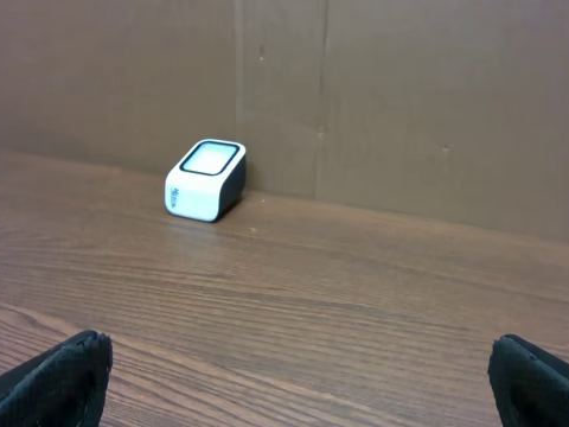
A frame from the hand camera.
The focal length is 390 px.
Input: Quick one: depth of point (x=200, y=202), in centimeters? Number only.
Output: 55.5
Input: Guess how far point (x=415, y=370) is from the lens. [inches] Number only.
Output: 12.7
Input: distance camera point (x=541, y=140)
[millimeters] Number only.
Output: 499
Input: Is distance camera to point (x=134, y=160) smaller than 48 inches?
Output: yes
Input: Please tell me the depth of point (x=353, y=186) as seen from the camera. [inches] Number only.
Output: 24.4
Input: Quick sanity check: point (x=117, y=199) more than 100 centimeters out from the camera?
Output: no
